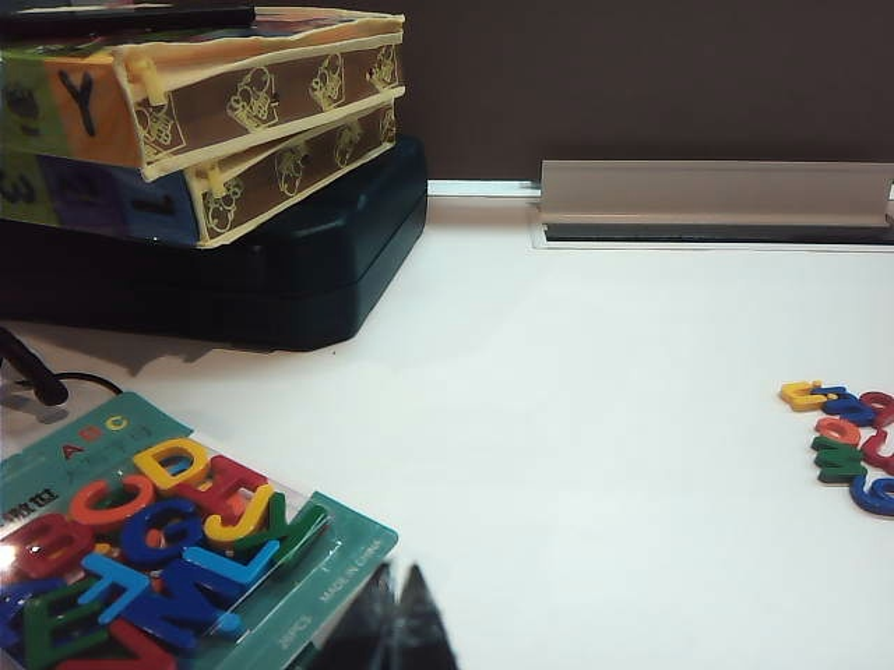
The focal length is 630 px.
The letter magnets at 852,438 sit on which side of the fingers, left or right?
[A] right
[B] left
A
How far in front of the tool tip does the letter magnets at 852,438 sit along the gripper's pointing direction, ignoring sideways offset?
[A] 16.8 inches
[B] 2.2 inches
[C] 8.5 inches
[D] 4.3 inches
C
